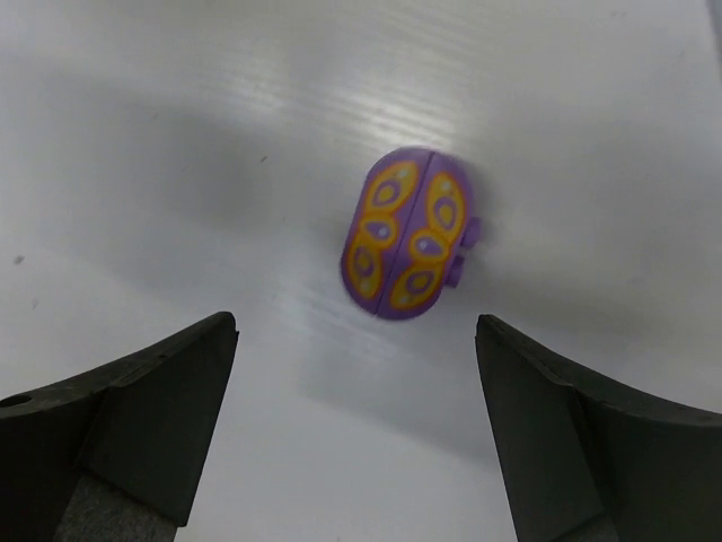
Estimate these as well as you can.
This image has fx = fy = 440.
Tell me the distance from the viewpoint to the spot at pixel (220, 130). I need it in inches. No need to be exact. 8 in, roughly.
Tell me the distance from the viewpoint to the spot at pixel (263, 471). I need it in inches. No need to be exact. 9 in, roughly.
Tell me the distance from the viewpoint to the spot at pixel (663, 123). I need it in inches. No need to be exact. 6 in, roughly.
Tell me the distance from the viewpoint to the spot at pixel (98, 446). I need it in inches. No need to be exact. 3 in, roughly.
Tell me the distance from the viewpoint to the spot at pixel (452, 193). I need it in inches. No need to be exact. 6 in, roughly.
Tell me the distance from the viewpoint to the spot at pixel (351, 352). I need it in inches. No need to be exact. 8 in, roughly.
